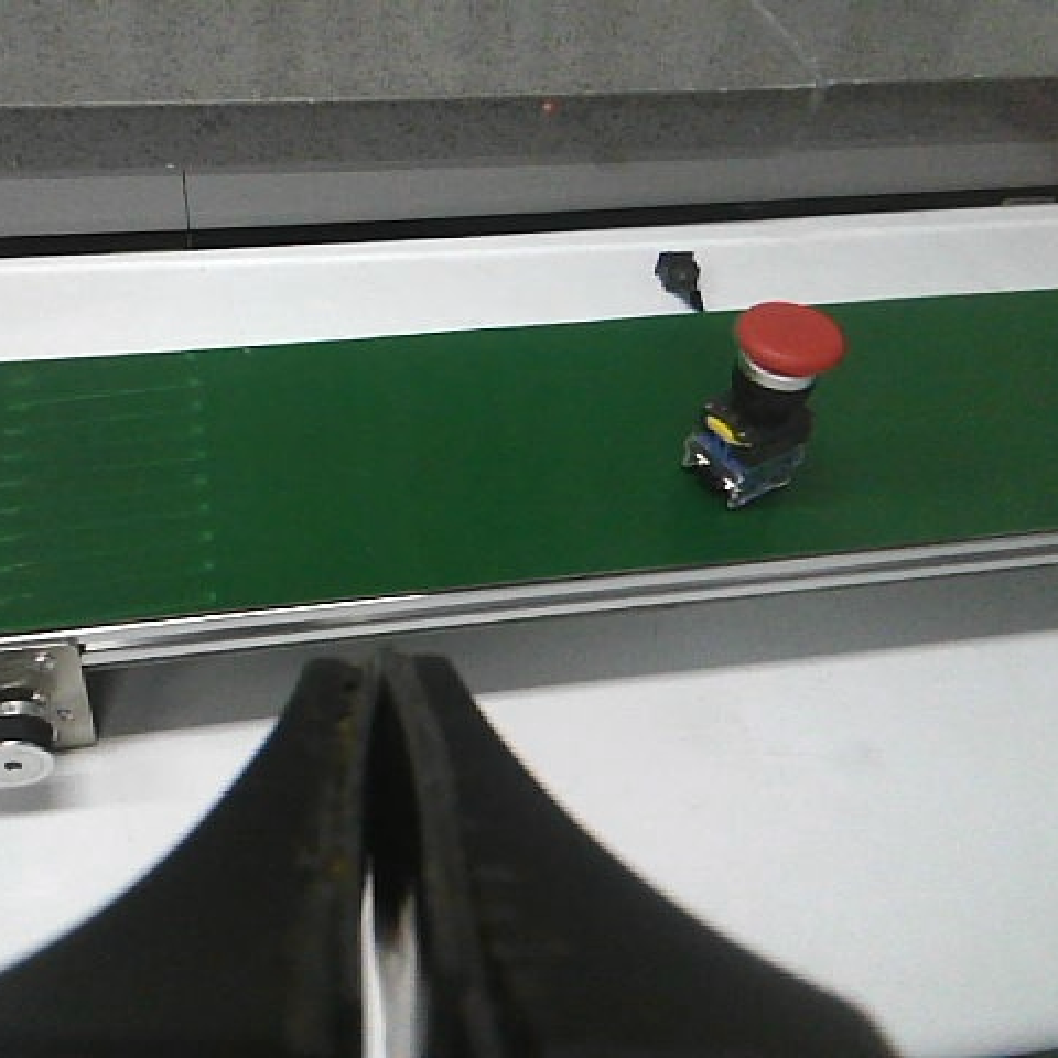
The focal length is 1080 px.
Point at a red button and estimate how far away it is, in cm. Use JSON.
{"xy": [787, 340], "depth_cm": 38.5}
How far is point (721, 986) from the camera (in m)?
0.061
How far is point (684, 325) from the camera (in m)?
0.507
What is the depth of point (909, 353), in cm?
49.7
